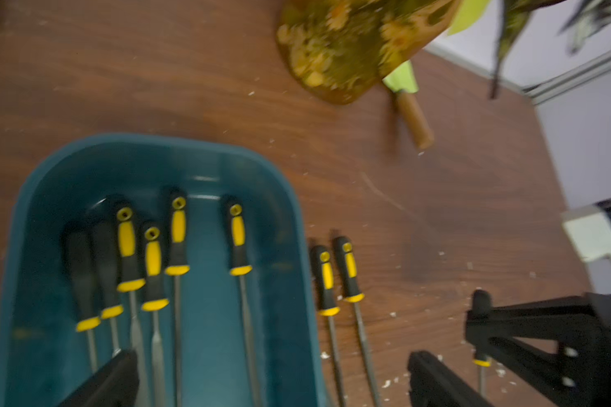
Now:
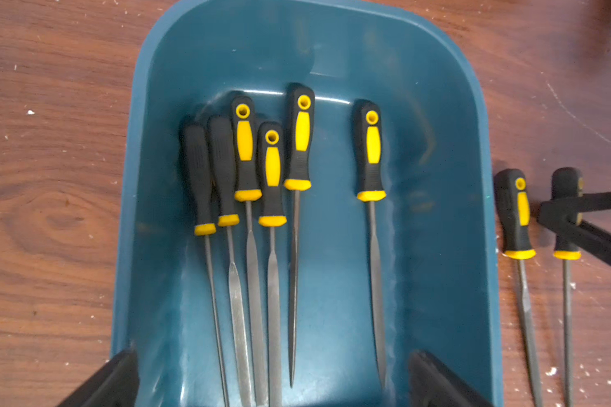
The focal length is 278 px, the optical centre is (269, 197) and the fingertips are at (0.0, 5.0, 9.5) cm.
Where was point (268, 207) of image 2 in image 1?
[150, 294]
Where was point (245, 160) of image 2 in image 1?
[127, 255]
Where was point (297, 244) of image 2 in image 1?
[179, 321]
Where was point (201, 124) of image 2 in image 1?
[84, 230]
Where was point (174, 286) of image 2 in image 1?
[55, 385]
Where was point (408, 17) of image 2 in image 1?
[244, 153]
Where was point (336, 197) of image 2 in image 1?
[213, 274]
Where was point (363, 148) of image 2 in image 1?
[231, 234]
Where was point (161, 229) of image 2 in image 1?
[41, 332]
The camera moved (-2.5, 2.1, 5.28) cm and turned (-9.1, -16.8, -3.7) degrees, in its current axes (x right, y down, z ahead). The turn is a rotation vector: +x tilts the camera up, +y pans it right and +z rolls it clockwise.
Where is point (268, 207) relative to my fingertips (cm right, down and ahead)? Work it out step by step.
In image 1: (150, 294)
Lens distortion: small
Corrected for the turn = (150, 294) rotated by (9.1, 16.8, 3.7) degrees = (237, 237)
Parallax in x = 237 - 268 = -31 px
Pixels from centre = 237 - 269 = -32 px
Depth = (focal length * move right - pixels from centre * move ahead) / parallax = (278 * (-2.5) - (-32) * 5.28) / (-31) = (-695 - (-168.96)) / (-31) = -526.04 / (-31) = 17.0 cm
Right of the camera = (x - centre x) * depth / focal length = (268 - 269) * 17.0 / 278 = -0.1 cm
Down from the camera = (y - centre y) * depth / focal length = (207 - 197) * 17.0 / 278 = 0.6 cm
From the fingertips = (right, down, depth) - fingertips = (-0.1, 0.6, 17.0) - (0.0, 5.0, 9.5) = (-0.1, -4.4, 7.5) cm
Is that point where the fingertips would close? no
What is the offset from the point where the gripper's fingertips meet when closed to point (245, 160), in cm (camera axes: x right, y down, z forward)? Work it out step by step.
In image 1: (127, 255)
Lens distortion: small, but non-square pixels can throw off triangulation
Depth by eye: about 16.7 cm
Right of the camera = (x - centre x) * depth / focal length = (245 - 269) * 16.7 / 278 = -1.4 cm
Down from the camera = (y - centre y) * depth / focal length = (160 - 197) * 16.7 / 278 = -2.2 cm
From the fingertips = (right, down, depth) - fingertips = (-1.4, -2.2, 16.7) - (0.0, 5.0, 9.5) = (-1.4, -7.2, 7.2) cm
Is that point where the fingertips would close? no
